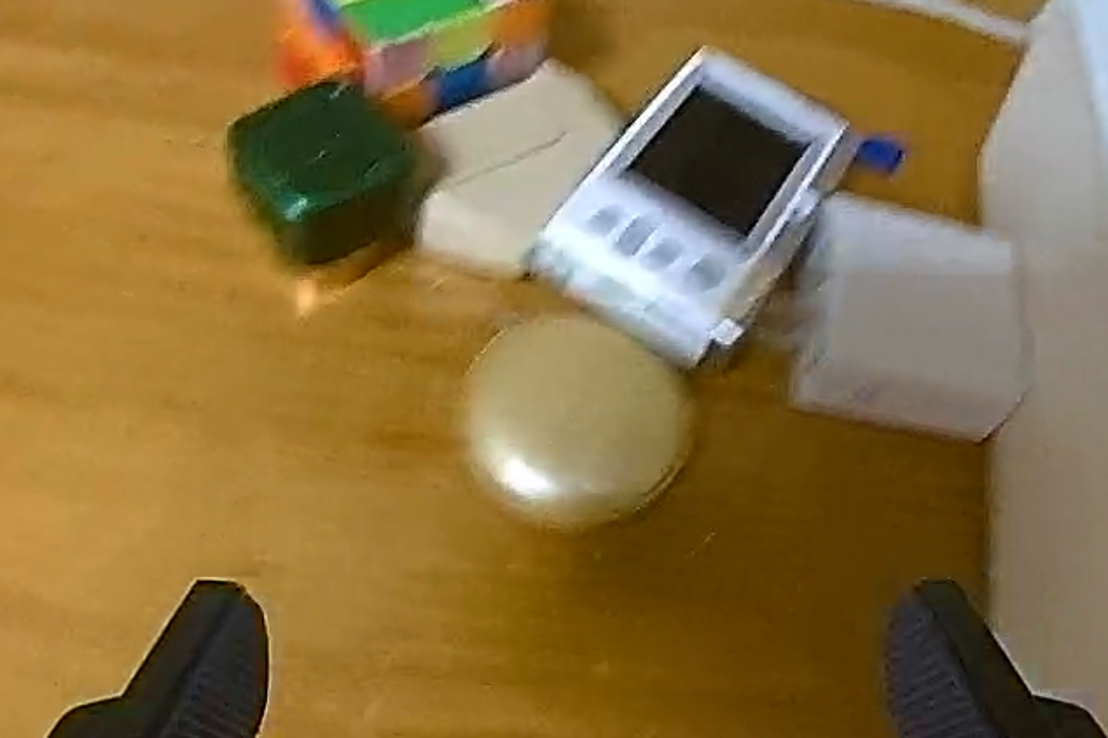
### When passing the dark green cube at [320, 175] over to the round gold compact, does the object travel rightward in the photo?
yes

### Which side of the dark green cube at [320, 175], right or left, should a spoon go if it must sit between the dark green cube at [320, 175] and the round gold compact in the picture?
right

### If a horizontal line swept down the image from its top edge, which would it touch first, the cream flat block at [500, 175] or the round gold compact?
the cream flat block

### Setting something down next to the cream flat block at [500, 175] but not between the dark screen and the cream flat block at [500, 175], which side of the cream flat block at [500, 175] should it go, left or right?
left

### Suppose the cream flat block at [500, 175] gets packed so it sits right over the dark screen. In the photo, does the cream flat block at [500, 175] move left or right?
right

